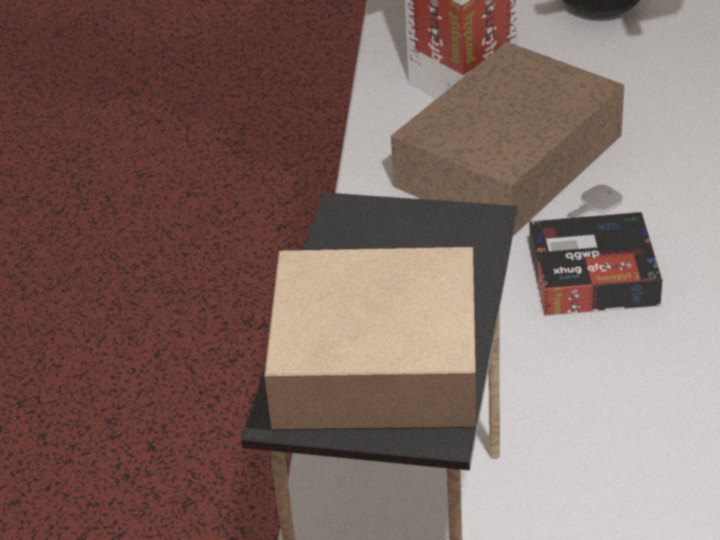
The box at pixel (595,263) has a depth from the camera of 1.17 meters.
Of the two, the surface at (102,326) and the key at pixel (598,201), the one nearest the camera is the key at pixel (598,201).
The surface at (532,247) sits 1.20 meters from the camera.
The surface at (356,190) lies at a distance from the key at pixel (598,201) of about 0.19 meters.
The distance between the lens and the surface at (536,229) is 1.21 meters.
